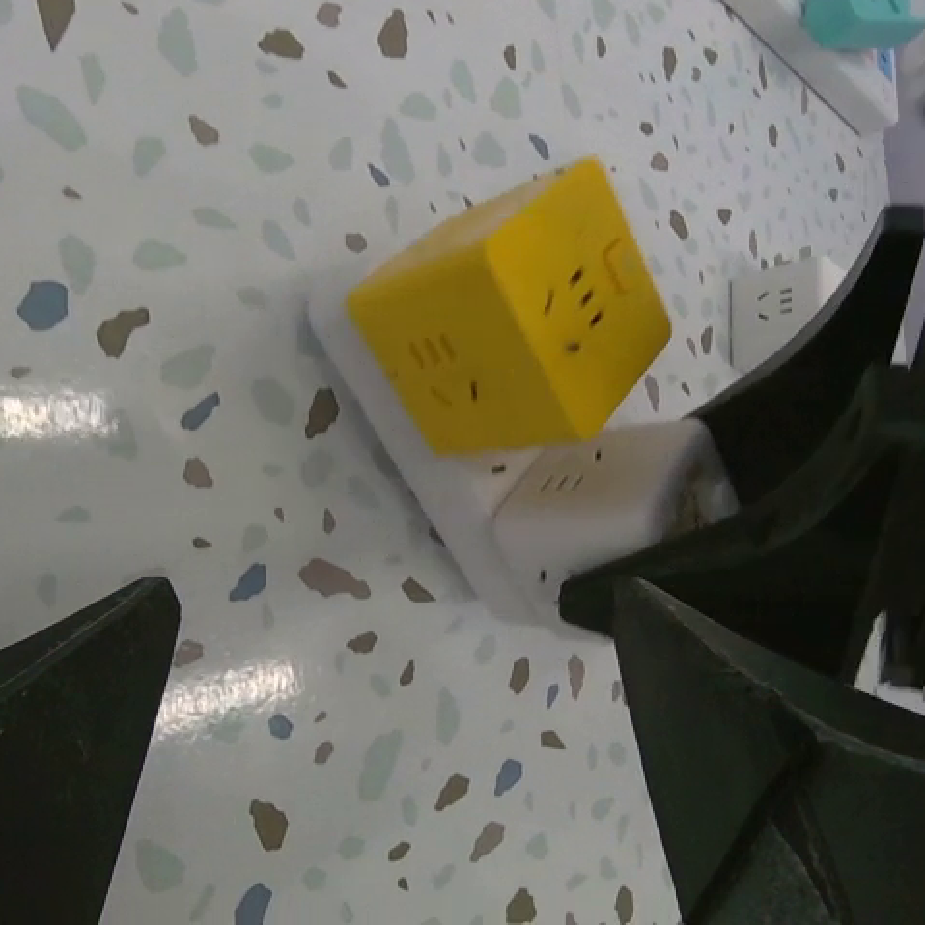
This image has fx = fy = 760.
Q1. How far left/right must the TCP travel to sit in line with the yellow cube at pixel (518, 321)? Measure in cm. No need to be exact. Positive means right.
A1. 3

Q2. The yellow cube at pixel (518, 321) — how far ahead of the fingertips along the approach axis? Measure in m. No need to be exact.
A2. 0.07

